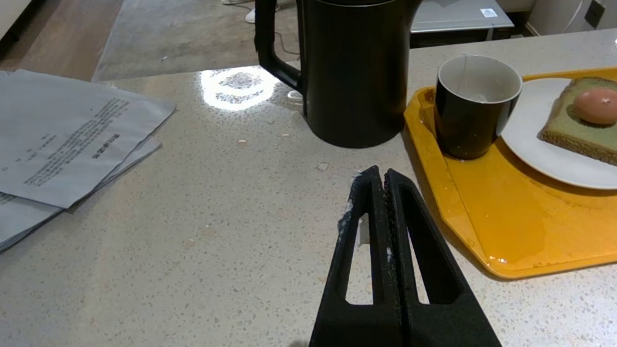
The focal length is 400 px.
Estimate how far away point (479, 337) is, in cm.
7.8
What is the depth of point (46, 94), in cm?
56.2
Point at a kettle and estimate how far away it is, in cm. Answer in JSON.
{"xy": [354, 58], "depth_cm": 40.8}
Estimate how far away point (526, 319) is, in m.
0.360
